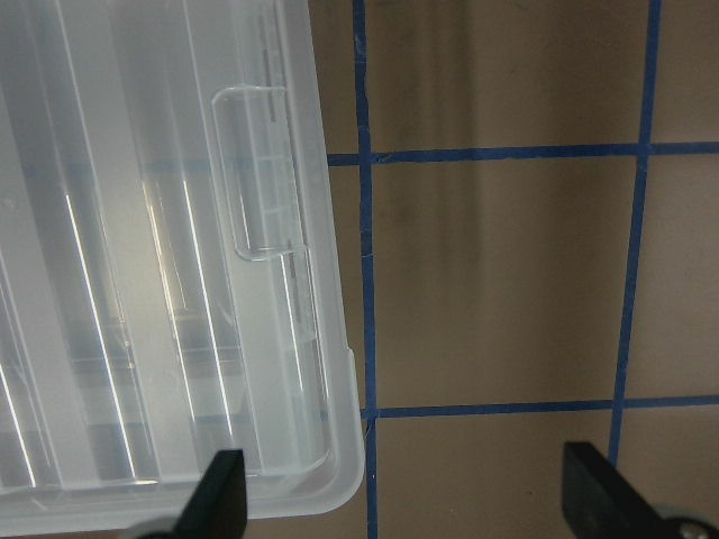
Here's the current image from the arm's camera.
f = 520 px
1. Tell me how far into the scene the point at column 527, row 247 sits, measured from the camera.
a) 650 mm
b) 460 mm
b
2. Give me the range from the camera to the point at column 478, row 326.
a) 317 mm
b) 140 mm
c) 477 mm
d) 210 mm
c
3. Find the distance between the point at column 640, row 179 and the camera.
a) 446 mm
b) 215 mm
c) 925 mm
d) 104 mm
a
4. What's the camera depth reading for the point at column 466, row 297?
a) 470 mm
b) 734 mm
a
